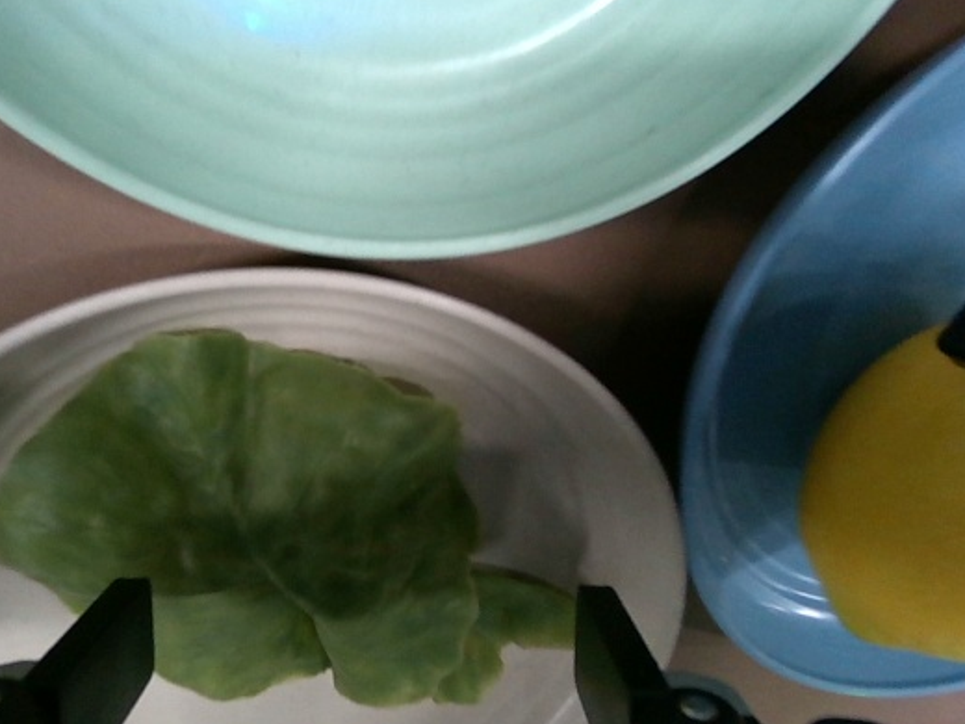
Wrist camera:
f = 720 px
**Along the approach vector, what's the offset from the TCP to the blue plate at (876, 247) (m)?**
0.014

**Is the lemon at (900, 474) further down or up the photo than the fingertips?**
up

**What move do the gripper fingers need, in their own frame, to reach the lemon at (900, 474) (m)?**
right 0.115, up 0.036 and back 0.010

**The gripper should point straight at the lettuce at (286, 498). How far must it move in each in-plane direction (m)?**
left 0.016 and up 0.031

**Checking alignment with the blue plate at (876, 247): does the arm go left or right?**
right

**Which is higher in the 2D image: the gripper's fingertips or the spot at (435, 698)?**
the gripper's fingertips

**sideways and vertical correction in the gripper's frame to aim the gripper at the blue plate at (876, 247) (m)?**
right 0.122 and up 0.085

